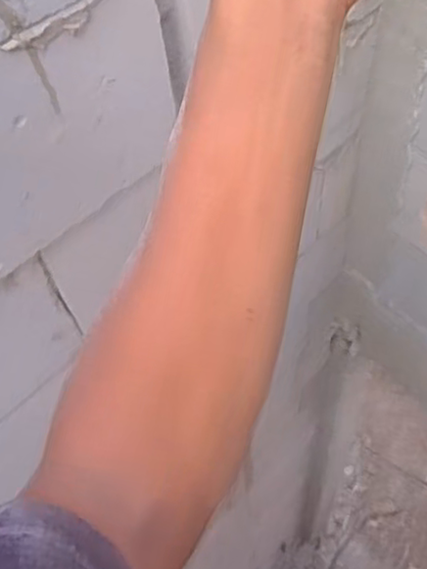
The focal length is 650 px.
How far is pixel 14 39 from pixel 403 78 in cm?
49.9

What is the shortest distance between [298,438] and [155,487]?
4.902 ft

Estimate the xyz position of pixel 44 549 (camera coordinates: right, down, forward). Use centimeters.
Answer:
(-6.3, 9.7, 26.3)

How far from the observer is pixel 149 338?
0.290 m

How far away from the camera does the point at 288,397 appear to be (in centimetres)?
153.5

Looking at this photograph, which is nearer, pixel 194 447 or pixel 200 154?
pixel 200 154

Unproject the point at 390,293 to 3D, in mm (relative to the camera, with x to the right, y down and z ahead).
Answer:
(303, 13, 1139)

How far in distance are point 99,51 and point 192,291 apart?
9.76 inches

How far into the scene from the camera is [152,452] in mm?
304

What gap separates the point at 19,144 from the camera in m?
0.460

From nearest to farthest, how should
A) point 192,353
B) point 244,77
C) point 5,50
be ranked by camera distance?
point 244,77
point 192,353
point 5,50

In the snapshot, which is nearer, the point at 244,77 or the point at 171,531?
the point at 244,77

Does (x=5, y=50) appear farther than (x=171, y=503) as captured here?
Yes

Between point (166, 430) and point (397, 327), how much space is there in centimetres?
94.5

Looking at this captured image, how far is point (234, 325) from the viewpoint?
0.294m

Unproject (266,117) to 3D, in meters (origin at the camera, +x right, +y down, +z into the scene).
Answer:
(0.022, -0.069, 0.265)

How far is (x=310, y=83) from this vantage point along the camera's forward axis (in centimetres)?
26.4

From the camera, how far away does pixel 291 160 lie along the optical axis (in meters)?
0.273

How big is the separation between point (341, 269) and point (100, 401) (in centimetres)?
93.7

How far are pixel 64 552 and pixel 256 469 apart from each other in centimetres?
146.5

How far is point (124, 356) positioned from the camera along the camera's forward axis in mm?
294

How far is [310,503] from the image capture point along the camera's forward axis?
2.635 meters

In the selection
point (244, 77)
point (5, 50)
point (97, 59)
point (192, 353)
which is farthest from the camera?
point (97, 59)
